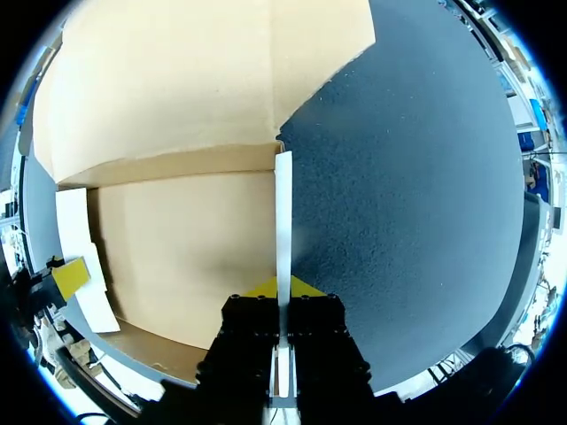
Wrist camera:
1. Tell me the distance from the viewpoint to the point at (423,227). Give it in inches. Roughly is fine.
4
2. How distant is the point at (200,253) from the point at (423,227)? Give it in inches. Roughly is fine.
6
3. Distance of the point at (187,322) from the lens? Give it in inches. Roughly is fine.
4
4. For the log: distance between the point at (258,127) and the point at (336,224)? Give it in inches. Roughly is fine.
3
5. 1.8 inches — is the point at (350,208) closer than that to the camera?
no
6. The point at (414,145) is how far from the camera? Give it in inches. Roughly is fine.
4
